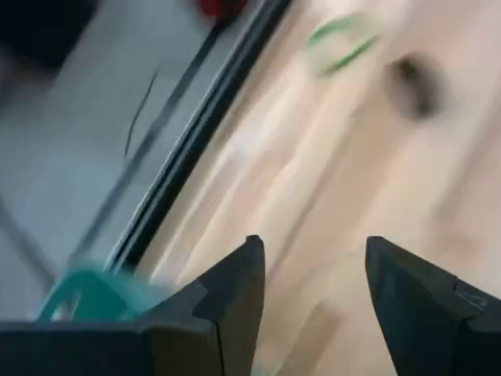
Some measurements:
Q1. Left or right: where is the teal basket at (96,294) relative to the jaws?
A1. left

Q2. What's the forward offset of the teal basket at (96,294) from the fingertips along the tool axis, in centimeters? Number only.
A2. 15.6

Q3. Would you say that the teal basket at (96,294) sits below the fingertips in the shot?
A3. yes

